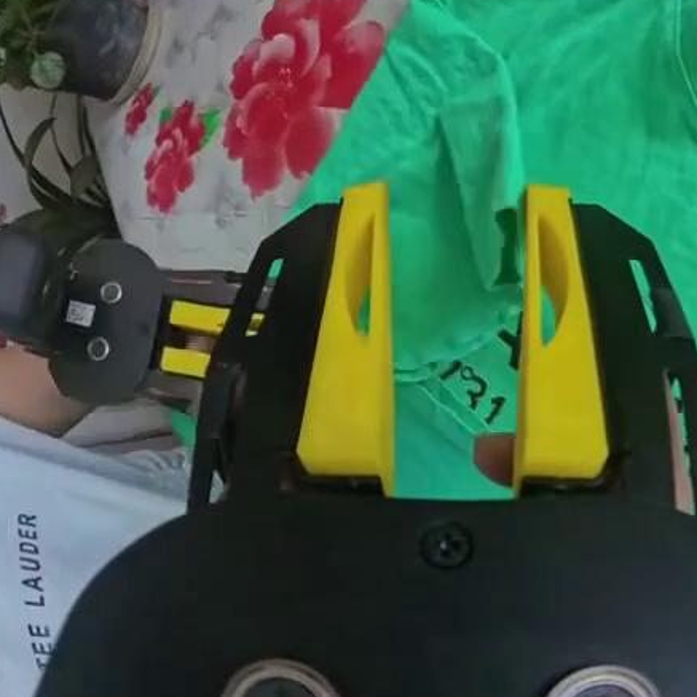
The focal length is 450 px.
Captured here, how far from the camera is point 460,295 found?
224mm

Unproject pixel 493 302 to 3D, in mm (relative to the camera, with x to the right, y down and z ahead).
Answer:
(71, -21, 214)

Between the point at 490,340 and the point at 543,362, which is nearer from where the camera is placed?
the point at 543,362

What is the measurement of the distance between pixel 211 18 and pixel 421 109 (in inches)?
13.87

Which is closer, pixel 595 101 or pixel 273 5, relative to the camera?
pixel 595 101

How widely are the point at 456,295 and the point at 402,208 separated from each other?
0.056 metres

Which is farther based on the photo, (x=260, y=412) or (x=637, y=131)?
(x=637, y=131)

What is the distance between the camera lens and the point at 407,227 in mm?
232

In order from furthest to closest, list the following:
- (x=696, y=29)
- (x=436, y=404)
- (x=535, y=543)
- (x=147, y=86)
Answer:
1. (x=147, y=86)
2. (x=436, y=404)
3. (x=696, y=29)
4. (x=535, y=543)

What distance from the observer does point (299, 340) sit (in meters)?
0.085

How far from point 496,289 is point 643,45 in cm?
13.5

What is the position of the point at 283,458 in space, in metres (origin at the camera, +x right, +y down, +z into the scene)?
(-0.010, 0.017, 0.072)

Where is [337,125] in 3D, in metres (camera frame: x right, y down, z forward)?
(-0.011, -0.148, 0.280)

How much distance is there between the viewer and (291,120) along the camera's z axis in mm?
311

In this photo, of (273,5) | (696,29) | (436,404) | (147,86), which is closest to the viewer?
(696,29)

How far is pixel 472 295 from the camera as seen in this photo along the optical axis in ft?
0.722

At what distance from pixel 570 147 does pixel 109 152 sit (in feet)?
2.050

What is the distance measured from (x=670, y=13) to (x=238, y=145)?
1.104ft

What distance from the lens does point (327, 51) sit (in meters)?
0.283

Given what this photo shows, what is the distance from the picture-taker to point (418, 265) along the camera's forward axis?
9.21 inches

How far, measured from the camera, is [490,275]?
0.680ft

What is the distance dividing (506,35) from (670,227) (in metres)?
0.132

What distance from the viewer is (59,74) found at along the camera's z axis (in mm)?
373
